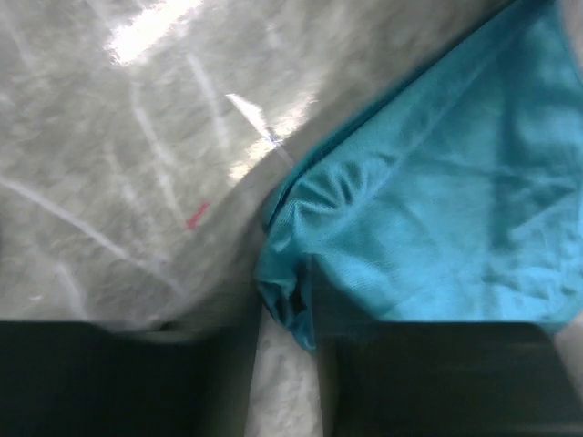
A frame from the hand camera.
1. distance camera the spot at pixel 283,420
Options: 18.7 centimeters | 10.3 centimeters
18.7 centimeters
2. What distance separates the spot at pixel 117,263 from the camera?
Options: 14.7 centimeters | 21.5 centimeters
14.7 centimeters
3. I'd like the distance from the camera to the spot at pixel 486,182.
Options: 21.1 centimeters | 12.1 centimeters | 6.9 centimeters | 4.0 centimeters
21.1 centimeters
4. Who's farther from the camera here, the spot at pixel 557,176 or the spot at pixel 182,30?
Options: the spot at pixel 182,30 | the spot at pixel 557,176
the spot at pixel 557,176
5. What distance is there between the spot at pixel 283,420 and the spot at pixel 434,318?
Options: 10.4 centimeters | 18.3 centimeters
10.4 centimeters
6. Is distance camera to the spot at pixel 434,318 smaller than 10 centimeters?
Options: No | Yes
No
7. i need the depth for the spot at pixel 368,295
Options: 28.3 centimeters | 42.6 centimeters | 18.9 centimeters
18.9 centimeters
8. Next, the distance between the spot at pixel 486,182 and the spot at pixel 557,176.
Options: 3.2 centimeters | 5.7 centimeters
5.7 centimeters
